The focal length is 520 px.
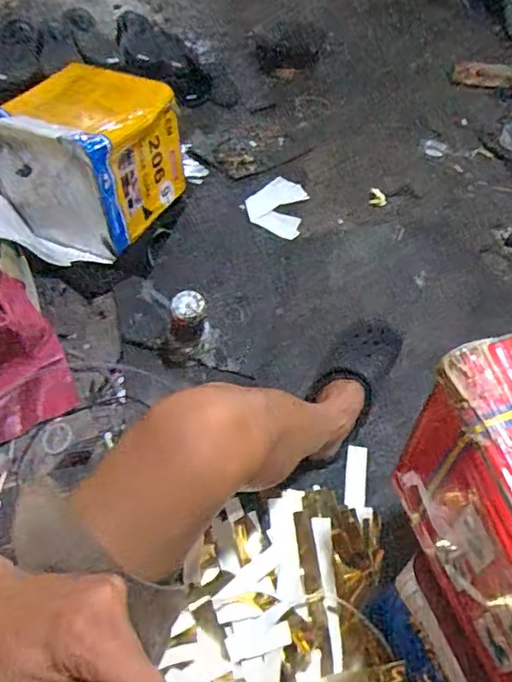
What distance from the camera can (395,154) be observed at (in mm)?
1352

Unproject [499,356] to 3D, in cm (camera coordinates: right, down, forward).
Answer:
(18.2, 1.1, 37.6)

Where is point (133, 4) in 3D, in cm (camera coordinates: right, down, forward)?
(-34.3, -95.0, 149.3)

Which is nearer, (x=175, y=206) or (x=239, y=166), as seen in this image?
(x=175, y=206)

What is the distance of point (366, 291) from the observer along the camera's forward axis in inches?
38.31

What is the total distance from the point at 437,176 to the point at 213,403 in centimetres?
104.9

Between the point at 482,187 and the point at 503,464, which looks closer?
the point at 503,464

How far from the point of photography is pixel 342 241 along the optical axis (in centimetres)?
107.1

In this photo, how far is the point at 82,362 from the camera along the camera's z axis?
2.954 ft

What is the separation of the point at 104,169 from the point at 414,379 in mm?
613

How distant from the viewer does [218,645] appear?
61.7cm

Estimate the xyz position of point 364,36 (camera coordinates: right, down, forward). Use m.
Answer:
(0.321, -0.900, 1.521)

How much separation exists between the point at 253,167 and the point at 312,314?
47.1 cm

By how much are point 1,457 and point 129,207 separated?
1.570ft

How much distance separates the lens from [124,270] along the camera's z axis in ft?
3.24

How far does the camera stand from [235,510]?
76.8 cm

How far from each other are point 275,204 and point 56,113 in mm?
448

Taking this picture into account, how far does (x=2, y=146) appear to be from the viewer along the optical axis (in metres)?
0.90

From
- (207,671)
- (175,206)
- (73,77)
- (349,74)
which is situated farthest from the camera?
(349,74)

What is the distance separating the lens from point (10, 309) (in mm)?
890

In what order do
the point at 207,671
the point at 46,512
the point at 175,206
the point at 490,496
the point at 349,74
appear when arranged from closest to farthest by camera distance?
1. the point at 490,496
2. the point at 46,512
3. the point at 207,671
4. the point at 175,206
5. the point at 349,74

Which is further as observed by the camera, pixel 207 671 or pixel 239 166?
pixel 239 166

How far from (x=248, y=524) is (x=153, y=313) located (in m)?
0.40
